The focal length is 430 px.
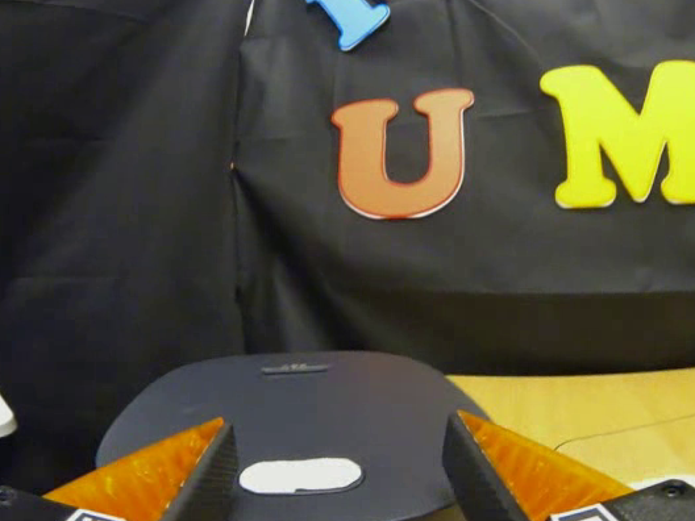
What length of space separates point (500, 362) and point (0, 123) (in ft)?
3.741

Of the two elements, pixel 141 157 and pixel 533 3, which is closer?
pixel 533 3

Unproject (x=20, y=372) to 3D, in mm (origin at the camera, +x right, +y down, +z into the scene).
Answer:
(-734, 295, 697)

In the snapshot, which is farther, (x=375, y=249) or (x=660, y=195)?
(x=375, y=249)

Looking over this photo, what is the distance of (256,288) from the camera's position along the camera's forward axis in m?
0.983

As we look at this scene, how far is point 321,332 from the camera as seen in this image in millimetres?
915

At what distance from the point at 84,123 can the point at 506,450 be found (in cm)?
96.6

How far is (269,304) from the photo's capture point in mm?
970

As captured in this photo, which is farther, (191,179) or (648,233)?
(191,179)

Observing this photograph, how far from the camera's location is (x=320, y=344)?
0.916 meters

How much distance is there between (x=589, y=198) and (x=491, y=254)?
20.9cm

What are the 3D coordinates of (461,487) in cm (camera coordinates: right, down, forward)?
(4.0, 9.0, 12.2)

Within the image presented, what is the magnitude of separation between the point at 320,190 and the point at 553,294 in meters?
0.529

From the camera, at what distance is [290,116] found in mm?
929

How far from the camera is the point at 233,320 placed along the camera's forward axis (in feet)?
3.330

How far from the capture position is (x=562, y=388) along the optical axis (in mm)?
612

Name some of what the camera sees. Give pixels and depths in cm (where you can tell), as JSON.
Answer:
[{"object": "white oval button", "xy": [300, 478]}, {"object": "wooden table", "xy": [560, 404], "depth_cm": 55.7}]

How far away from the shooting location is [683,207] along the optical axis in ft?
1.708
